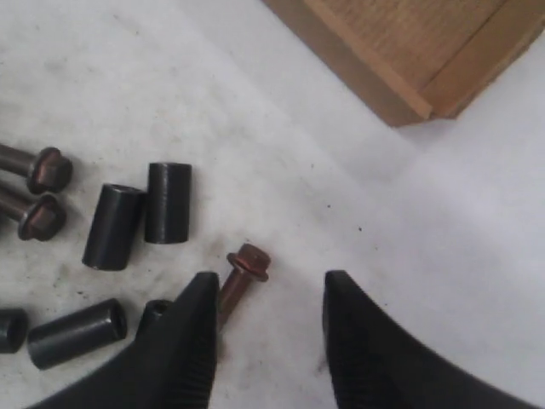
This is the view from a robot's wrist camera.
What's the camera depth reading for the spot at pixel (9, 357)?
Approximately 180 millimetres.
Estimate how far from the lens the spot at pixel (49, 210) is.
Somewhere near 168 millimetres.
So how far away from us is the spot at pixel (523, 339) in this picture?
205 millimetres.
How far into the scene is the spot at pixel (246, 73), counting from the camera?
Close to 189 millimetres.
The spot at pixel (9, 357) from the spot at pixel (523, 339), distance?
Approximately 236 millimetres.
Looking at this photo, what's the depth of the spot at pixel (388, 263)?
197 millimetres from the camera.
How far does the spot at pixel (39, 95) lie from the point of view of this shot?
Roughly 179 millimetres.
